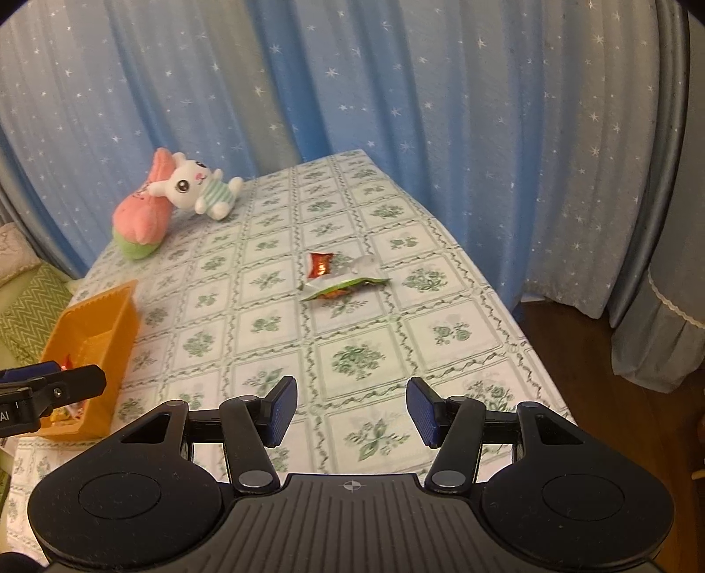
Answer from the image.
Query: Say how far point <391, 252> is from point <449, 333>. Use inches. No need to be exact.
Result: 6 in
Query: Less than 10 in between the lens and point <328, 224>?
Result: No
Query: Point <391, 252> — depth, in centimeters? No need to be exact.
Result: 45 cm
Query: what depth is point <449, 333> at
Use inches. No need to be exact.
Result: 13 in
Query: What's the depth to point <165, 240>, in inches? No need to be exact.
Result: 26 in
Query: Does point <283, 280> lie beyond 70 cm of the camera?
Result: No
